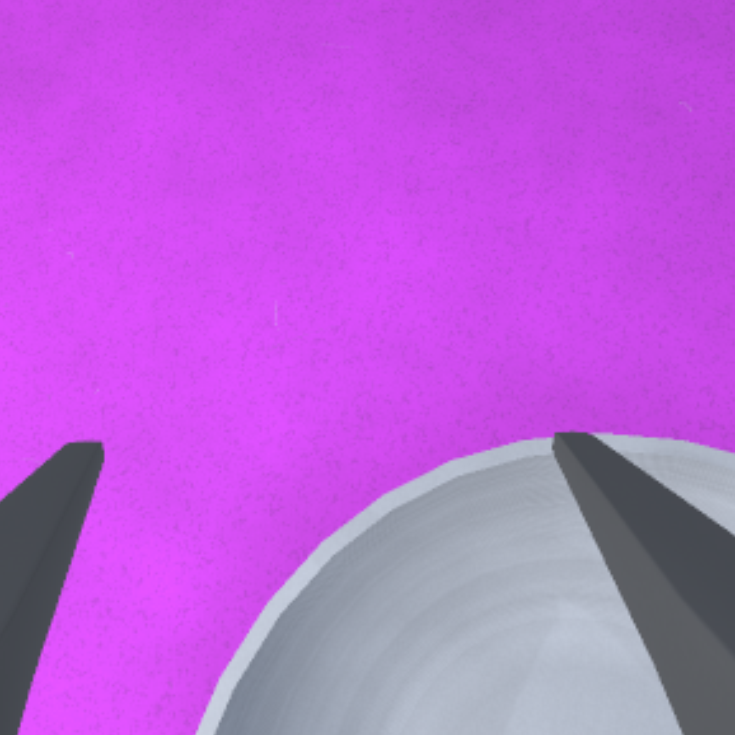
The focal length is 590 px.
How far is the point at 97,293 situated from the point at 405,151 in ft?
0.337

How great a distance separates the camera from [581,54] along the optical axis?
17.9 cm

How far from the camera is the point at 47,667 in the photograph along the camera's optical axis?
0.154 metres

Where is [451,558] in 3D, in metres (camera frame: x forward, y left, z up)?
(0.142, -0.017, -0.039)

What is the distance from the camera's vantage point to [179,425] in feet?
0.533

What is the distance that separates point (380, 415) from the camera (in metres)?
0.163

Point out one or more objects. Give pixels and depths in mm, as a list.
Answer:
- bowl (507, 721): 151 mm

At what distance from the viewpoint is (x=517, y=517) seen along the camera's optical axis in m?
0.140

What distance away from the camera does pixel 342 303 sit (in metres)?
0.167

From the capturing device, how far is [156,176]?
172 millimetres

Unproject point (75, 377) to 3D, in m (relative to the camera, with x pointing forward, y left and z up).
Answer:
(0.164, 0.084, -0.002)

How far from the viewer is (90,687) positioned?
15.4 cm
